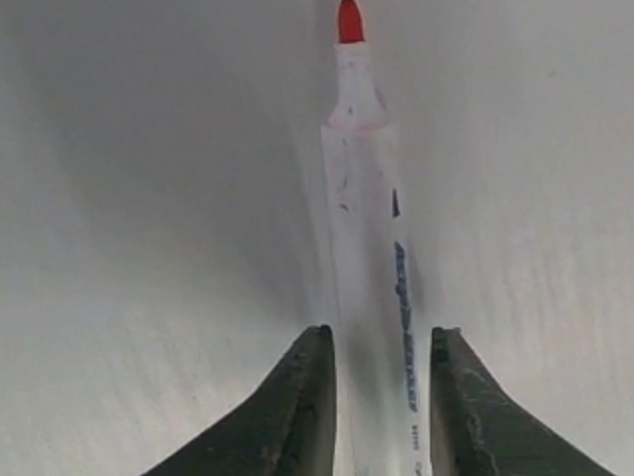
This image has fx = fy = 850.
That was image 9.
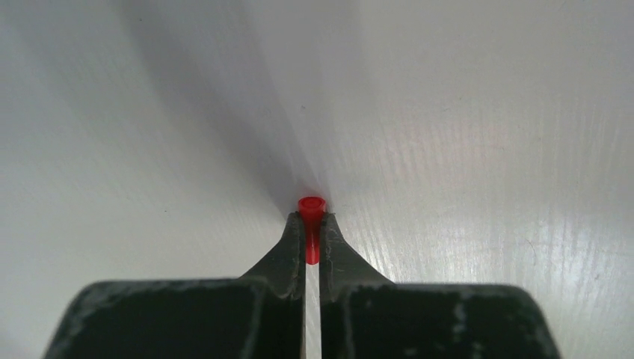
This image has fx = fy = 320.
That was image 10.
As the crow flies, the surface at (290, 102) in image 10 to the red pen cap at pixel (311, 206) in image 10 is 44 mm.
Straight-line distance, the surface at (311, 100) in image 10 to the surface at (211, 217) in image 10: 71 mm.
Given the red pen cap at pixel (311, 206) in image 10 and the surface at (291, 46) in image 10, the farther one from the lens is the red pen cap at pixel (311, 206) in image 10.
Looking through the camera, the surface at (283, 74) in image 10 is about 115 mm away.
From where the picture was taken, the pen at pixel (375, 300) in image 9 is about 152 mm away.
